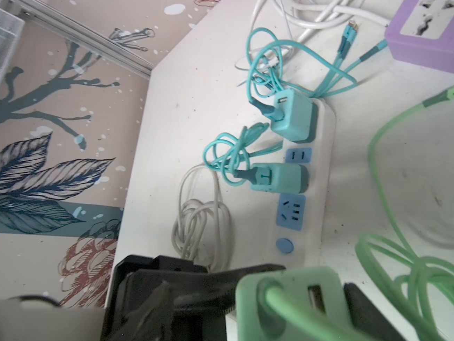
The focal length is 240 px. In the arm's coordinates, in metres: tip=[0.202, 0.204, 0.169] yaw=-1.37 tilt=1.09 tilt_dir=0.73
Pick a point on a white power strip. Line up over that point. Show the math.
White power strip: pixel (313, 209)
Going straight down, the gripper lands at: (255, 294)
Error right in the image: about -0.046 m (measured parallel to the ground, though from here the point appears right of the landing spot)
Error up in the image: about 0.059 m
Image right, in the arm's axes = (cos(yaw), sin(yaw)) = (cos(-1.37), sin(-1.37)) = (0.199, -0.980)
Image up, in the arm's axes = (-sin(yaw), cos(yaw)) = (0.980, 0.199)
Move = error right * image right + error up * image up = -0.046 * (0.199, -0.980) + 0.059 * (0.980, 0.199) = (0.049, 0.057) m
Goal = tip + move = (0.202, 0.204) + (0.049, 0.057) = (0.251, 0.261) m
Distance to move = sqrt(0.049^2 + 0.057^2) = 0.075 m
Lined up before the move (within 0.02 m)? 0.075 >= 0.02, so no
